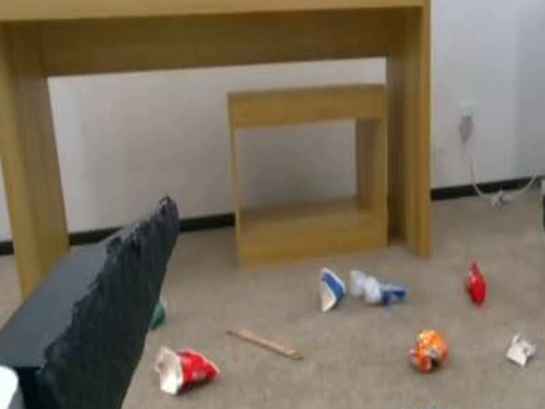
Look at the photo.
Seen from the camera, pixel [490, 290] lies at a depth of 1.33 meters.
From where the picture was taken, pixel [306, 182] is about 2.16 meters away.
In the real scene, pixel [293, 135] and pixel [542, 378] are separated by 1.40 meters, point to point.
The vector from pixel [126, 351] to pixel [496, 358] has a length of 1.14 meters.
